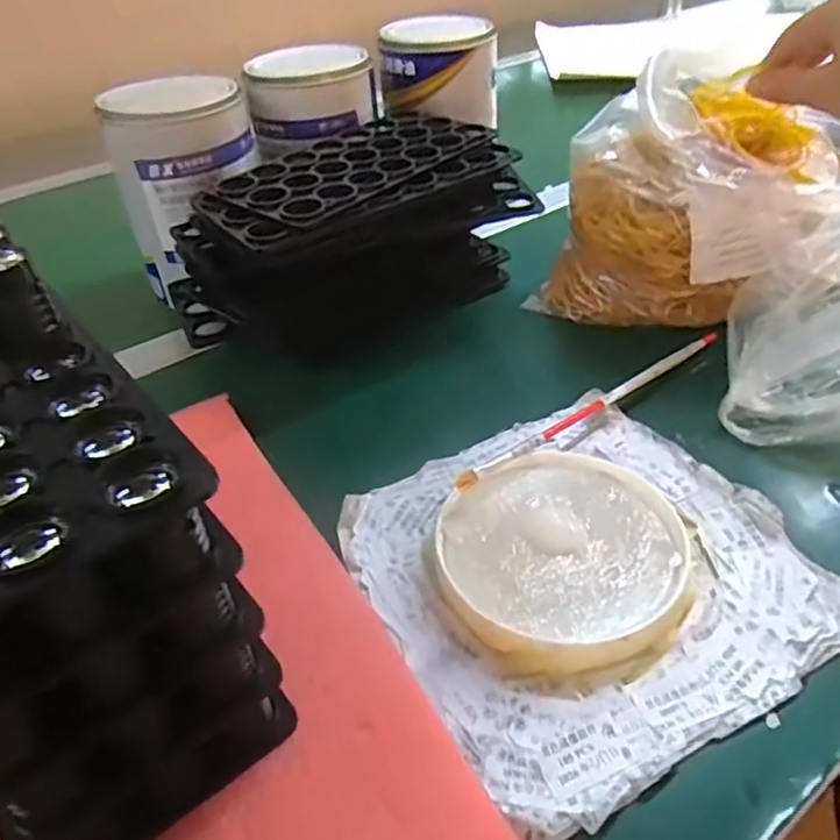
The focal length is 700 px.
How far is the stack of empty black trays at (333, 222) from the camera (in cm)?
49.3
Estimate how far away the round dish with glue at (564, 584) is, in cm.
34.1
